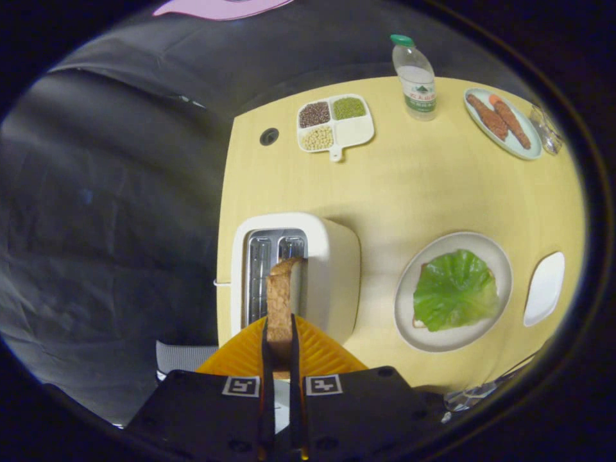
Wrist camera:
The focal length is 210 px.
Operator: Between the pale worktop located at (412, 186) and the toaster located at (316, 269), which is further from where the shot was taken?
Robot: The pale worktop
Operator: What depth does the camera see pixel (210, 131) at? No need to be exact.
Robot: Approx. 556 millimeters
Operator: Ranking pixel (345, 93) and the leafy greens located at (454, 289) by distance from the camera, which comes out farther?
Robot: Pixel (345, 93)
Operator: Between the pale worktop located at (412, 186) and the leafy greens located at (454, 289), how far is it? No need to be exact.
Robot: Approx. 197 millimeters
